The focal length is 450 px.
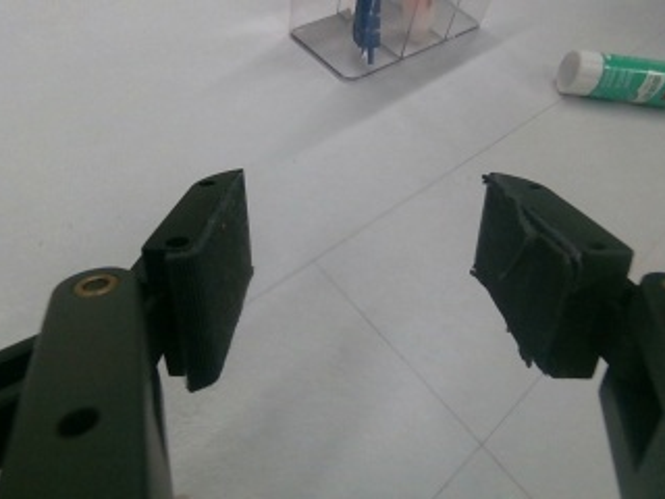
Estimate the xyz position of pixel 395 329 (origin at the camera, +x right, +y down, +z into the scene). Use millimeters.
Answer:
(25, 31, 175)

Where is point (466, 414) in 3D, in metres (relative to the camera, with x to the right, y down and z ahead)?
(0.048, 0.059, 0.161)

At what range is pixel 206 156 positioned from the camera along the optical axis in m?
0.211

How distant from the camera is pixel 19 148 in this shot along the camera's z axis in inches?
7.85

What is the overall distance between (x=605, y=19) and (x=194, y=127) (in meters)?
0.320

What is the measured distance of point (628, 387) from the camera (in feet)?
0.244

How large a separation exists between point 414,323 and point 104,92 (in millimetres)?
188

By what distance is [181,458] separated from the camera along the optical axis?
0.141 m

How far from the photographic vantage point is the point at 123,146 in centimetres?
20.8

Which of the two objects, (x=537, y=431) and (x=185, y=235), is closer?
(x=185, y=235)

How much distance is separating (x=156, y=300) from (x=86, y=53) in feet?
0.725

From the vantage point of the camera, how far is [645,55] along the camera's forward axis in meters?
0.318

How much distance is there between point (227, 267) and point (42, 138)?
164 mm

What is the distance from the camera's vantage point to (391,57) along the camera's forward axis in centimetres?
27.0

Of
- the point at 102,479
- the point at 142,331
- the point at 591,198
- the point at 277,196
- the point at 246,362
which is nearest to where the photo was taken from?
the point at 102,479

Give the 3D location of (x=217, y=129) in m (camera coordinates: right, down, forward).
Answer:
(-0.057, -0.059, 0.222)

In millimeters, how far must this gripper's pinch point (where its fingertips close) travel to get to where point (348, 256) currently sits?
84

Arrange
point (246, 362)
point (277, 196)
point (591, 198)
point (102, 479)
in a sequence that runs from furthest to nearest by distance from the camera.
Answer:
point (591, 198) > point (277, 196) > point (246, 362) > point (102, 479)

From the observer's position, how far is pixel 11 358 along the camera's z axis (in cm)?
7.1

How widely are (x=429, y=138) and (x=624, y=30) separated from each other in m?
0.219

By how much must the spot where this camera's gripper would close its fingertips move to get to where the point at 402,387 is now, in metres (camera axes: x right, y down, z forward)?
(0.020, 0.055, 0.055)

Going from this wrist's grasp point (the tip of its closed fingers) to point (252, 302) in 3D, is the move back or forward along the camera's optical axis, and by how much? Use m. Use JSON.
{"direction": "forward", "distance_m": 0.066}

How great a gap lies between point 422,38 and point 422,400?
0.217 m

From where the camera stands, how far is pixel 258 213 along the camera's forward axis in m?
0.198

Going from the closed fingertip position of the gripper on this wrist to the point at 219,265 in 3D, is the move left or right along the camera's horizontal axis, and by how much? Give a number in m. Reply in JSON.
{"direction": "left", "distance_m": 0.028}

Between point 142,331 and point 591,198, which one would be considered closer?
point 142,331

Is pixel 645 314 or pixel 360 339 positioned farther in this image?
pixel 360 339
